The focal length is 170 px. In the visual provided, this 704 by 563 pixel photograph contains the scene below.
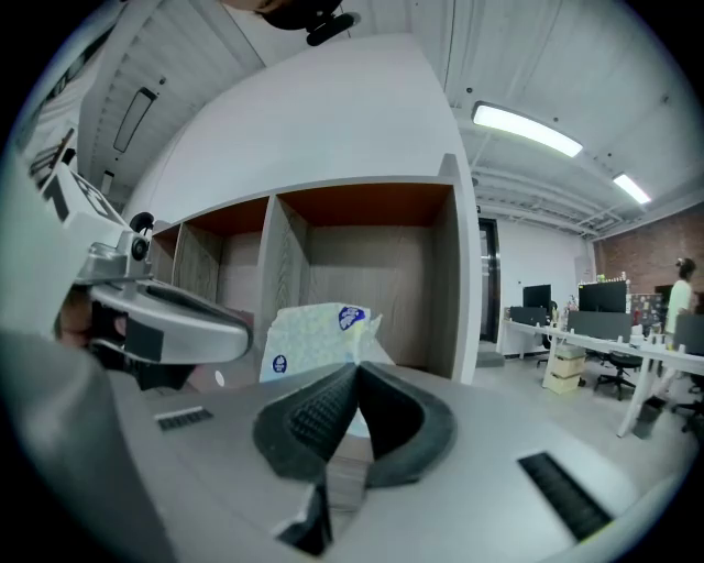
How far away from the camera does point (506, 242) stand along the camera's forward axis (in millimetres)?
2469

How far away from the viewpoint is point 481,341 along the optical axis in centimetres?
251.4

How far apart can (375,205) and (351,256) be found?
11.3 cm

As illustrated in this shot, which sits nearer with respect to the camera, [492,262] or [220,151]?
[220,151]

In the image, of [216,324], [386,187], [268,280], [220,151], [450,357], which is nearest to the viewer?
[216,324]

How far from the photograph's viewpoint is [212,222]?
0.299 m

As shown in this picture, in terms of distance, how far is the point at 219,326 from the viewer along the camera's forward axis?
0.078m

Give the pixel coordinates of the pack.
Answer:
(314, 335)

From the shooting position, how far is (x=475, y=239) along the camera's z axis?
0.893 ft

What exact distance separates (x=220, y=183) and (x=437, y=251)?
68.1cm

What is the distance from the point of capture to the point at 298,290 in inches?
11.57

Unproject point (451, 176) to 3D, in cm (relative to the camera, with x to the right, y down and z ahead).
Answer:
(11.7, -12.4, 16.5)

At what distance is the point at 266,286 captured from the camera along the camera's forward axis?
0.693 ft

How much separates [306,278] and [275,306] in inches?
3.96

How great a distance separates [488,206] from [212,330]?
11.725ft

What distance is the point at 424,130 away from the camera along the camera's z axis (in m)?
0.309

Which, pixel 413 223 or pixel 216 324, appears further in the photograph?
pixel 413 223

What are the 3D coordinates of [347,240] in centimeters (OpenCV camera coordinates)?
(-1.6, -7.7, 32.2)
